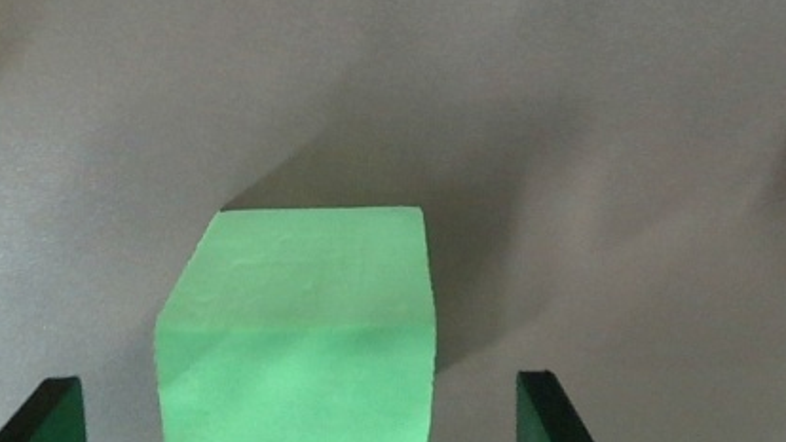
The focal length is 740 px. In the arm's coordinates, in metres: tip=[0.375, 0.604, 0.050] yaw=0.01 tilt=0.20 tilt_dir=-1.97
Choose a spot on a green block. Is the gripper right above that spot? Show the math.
Green block: at (295, 368)
Going straight down, the gripper lands at: (303, 384)
Gap right in the picture ≈ 0.001 m
Gap up in the picture ≈ 0.014 m
Picture right, in the arm's axes = (cos(yaw), sin(yaw)) = (cos(0.01), sin(0.01)) = (1.000, 0.010)
Picture up, in the arm's axes = (-sin(yaw), cos(yaw)) = (-0.010, 1.000)
Move = gap right × picture right + gap up × picture up = 0.001 × (1.000, 0.010) + 0.014 × (-0.010, 1.000) = (0.001, 0.014) m
New position = tip + move = (0.375, 0.604) + (0.001, 0.014) = (0.376, 0.618) m
Length of the move = √(0.001² + 0.014²) = 0.014 m
Lined up (within 0.02 m)? 0.014 < 0.02, so yes
